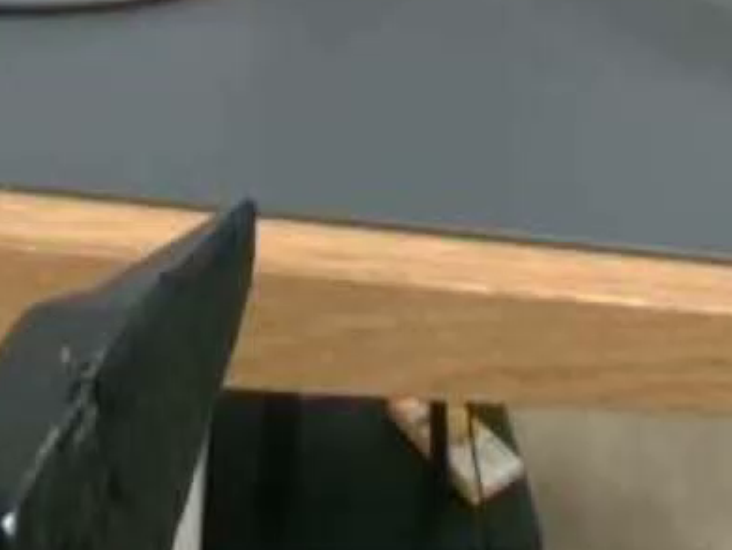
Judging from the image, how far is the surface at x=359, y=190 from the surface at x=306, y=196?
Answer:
Estimated: 1.3 cm.
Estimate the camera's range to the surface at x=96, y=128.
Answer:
21.8 cm from the camera.
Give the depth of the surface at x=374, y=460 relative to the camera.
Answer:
It's about 129.8 cm away.
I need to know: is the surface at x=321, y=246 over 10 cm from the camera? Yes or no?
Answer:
Yes.
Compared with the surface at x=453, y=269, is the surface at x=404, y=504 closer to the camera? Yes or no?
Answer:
No.
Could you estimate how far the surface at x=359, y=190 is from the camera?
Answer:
It's roughly 21.5 cm from the lens.
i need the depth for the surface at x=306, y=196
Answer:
The depth is 21.0 cm.
